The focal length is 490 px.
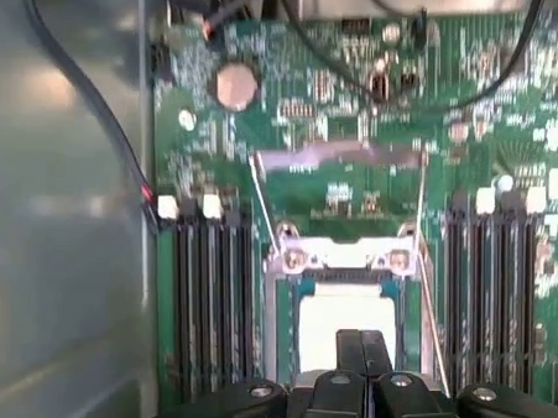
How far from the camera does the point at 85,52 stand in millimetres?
187

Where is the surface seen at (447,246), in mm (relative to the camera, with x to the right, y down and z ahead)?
(75, 17, 211)

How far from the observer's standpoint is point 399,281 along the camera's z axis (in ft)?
0.697

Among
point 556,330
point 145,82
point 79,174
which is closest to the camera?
point 79,174

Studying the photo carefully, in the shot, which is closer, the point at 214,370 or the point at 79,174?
the point at 79,174

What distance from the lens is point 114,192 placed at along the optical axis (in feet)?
0.685

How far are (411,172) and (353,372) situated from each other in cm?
12.2

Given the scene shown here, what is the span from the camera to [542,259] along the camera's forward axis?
0.204 metres

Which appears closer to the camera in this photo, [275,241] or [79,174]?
[79,174]

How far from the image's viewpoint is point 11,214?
0.497ft

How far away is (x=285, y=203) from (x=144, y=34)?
0.333ft

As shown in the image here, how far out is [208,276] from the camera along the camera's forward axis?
0.232 m

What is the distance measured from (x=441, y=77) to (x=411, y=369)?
0.430ft

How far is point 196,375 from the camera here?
0.237 meters

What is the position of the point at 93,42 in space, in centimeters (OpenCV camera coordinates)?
(-7.0, -6.3, 19.2)

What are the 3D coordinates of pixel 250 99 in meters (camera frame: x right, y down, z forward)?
(-0.013, -0.050, 0.223)

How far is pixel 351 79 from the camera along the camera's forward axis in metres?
0.196

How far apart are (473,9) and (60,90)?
17.8cm

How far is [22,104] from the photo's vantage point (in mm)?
156

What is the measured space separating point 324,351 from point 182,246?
0.268 ft

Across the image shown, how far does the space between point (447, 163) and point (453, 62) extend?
1.77 inches

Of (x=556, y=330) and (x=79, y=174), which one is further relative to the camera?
(x=556, y=330)

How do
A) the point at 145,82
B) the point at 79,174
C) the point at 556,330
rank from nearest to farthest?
the point at 79,174 → the point at 556,330 → the point at 145,82
